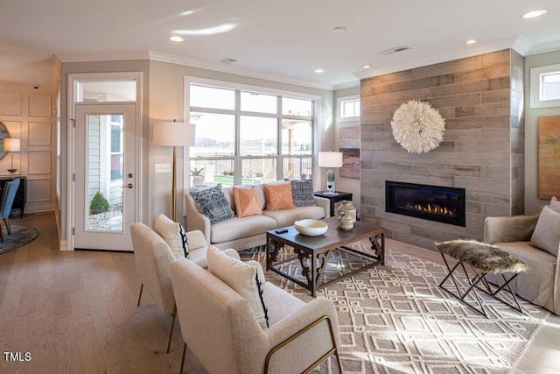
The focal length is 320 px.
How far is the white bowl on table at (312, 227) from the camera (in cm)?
353.9
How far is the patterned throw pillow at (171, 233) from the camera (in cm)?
248.2
